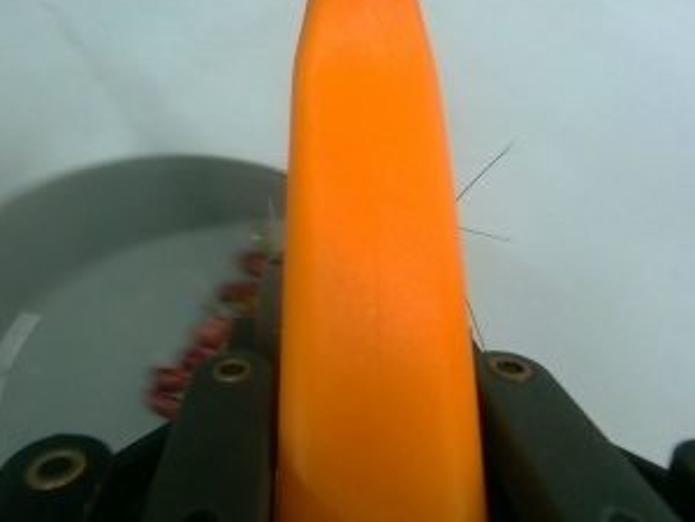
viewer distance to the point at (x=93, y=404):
172 mm
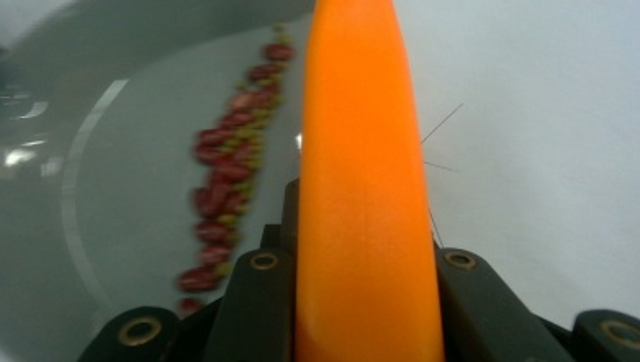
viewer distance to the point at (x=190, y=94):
171 mm
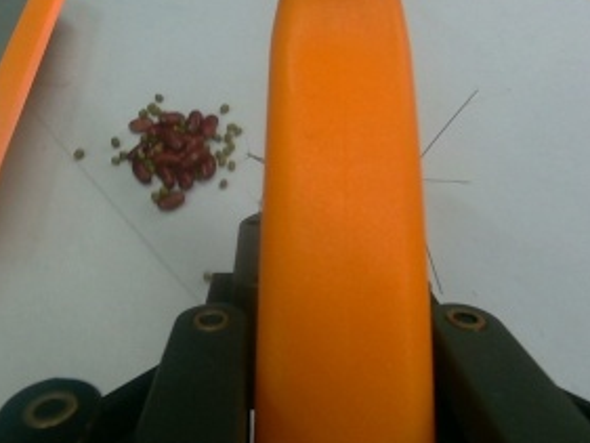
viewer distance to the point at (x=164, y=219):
216 mm
